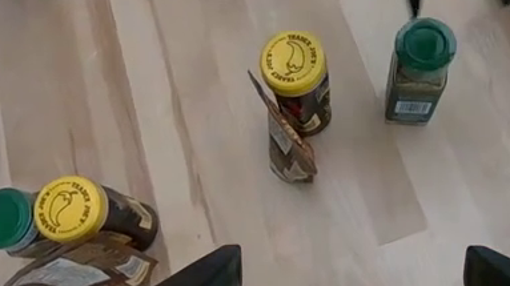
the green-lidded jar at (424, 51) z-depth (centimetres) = 30.8
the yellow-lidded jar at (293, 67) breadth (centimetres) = 4.5
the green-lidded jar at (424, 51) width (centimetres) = 4.1
